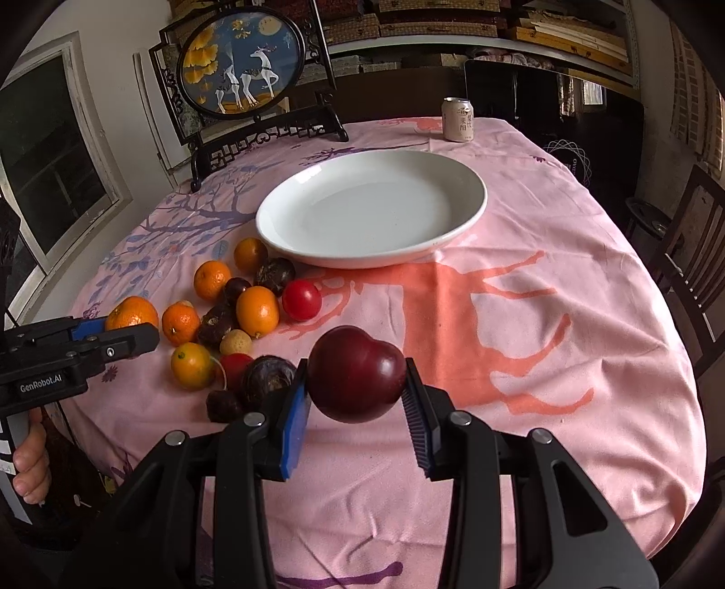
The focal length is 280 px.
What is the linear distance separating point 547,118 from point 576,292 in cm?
272.5

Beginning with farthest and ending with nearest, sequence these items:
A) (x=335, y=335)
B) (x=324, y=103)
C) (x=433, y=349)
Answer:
(x=324, y=103)
(x=433, y=349)
(x=335, y=335)

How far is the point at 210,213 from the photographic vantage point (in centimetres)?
41.6

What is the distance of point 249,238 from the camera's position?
0.262 meters

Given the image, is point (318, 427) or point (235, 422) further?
point (318, 427)

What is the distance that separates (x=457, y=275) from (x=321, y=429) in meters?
0.158

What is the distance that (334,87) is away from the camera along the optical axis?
526mm

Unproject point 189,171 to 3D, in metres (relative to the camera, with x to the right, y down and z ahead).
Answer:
(-1.024, -0.755, 1.340)

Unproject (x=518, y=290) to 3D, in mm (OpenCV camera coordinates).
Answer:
(128, -4, 198)

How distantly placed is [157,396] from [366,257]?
21.1cm

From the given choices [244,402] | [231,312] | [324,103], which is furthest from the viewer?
[324,103]

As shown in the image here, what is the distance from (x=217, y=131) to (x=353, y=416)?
1685 millimetres

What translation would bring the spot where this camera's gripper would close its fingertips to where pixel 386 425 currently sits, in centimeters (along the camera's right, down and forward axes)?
(1.5, 3.6, 1.6)

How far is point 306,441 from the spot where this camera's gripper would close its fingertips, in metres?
0.061

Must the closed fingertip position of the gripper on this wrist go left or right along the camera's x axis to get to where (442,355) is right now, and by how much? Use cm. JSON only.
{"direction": "right", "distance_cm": 5.5}

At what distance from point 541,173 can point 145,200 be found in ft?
5.381

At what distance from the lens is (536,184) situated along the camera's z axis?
1.006 ft

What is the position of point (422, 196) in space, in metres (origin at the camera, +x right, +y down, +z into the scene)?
(0.075, -0.117, 0.310)

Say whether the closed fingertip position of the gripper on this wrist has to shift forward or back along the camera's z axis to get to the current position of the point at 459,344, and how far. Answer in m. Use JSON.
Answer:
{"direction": "forward", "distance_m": 0.050}

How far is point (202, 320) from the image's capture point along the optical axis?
217mm

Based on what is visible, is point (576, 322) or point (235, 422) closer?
point (235, 422)

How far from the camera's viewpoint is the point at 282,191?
1.103 ft

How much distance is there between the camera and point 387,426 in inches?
5.66

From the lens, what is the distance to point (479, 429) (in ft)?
0.230

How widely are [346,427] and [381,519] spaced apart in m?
0.059

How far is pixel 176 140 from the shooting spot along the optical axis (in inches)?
45.46

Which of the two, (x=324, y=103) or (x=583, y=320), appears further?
(x=324, y=103)
